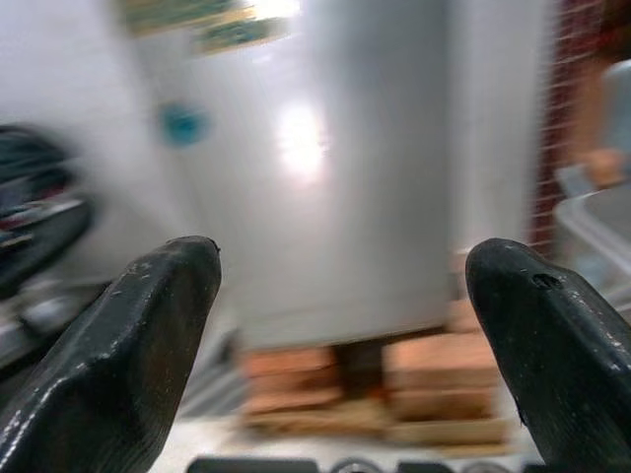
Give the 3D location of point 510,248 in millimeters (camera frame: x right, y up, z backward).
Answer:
(44, -3, -92)

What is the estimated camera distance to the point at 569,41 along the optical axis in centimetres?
88.4

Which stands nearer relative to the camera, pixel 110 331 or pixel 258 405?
pixel 110 331

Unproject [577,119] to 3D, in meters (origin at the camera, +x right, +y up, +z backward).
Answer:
(0.619, 0.278, -0.961)

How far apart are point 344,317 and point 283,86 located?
1.496 ft

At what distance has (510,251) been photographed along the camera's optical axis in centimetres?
9.0

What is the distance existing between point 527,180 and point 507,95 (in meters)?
0.24

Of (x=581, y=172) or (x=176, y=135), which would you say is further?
(x=581, y=172)

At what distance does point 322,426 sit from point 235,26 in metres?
0.78

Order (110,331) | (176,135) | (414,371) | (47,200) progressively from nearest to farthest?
(110,331) < (176,135) < (414,371) < (47,200)

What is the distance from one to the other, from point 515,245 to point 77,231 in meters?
1.08

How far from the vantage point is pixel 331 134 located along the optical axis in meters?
0.60

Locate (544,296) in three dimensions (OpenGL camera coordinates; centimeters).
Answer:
(4.1, -1.1, -7.2)

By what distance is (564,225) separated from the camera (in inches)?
30.02

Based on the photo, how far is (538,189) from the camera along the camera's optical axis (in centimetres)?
105.7

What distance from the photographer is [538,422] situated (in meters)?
0.07

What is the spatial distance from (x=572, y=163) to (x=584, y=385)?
1174 millimetres

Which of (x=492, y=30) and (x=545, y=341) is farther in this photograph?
(x=492, y=30)

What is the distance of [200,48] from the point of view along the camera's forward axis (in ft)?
1.74

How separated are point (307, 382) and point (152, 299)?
36.30 inches

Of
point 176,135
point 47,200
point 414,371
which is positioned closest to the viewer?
point 176,135

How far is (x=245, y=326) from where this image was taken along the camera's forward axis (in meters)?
0.80

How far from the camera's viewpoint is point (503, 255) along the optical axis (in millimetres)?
89
